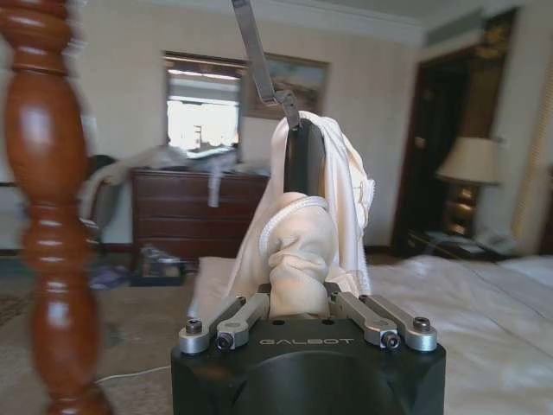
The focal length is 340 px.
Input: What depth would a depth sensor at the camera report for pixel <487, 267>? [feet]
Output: 5.6 ft
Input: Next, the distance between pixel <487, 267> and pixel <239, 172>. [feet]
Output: 6.6 ft
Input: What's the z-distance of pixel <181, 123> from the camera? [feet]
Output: 10.5 ft
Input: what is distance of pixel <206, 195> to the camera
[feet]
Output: 9.7 ft
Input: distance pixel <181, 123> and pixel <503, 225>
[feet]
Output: 9.2 ft
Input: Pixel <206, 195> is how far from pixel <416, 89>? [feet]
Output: 8.1 ft
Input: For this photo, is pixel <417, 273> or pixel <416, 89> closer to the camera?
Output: Pixel <417, 273>
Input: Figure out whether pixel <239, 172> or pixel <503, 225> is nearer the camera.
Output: Pixel <503, 225>
